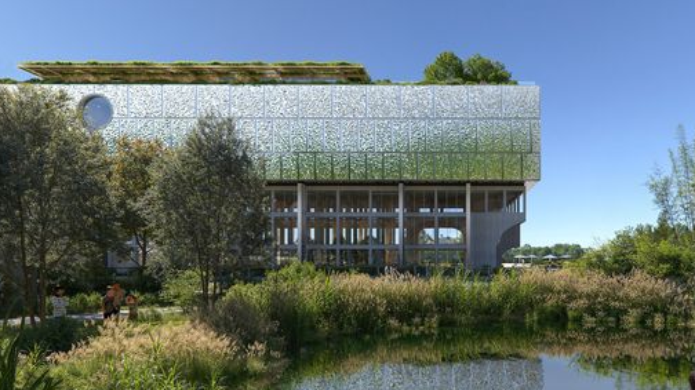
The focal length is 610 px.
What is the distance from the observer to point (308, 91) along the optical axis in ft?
107

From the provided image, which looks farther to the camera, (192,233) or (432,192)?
(432,192)

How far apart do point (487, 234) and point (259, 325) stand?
24.5m

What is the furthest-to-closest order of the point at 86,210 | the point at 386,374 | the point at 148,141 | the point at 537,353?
the point at 148,141, the point at 86,210, the point at 537,353, the point at 386,374

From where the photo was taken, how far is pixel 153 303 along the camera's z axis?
72.5ft

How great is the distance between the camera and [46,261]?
1626 cm

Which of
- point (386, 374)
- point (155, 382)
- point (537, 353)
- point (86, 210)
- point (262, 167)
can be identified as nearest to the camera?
point (155, 382)

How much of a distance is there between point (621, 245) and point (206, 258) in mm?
14495

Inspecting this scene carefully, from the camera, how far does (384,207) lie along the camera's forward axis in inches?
1421

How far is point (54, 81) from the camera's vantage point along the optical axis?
34905mm

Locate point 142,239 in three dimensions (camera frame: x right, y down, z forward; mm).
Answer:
(-9550, 2065, 28708)

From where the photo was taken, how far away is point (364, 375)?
35.1ft

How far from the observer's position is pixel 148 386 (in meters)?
7.71

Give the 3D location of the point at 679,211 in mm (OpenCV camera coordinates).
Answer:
(23557, 1177, 42219)

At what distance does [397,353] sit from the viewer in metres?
12.8

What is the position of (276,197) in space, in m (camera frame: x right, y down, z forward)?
(-4.09, 0.16, 35.30)

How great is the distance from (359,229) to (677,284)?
65.6 feet

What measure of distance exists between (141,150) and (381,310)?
16869 mm

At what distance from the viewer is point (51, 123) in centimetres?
1520

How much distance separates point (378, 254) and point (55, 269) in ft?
68.1

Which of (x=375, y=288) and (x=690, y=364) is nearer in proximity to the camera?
(x=690, y=364)

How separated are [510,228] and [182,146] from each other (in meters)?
25.1

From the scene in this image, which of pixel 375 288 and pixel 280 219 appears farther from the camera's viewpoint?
pixel 280 219
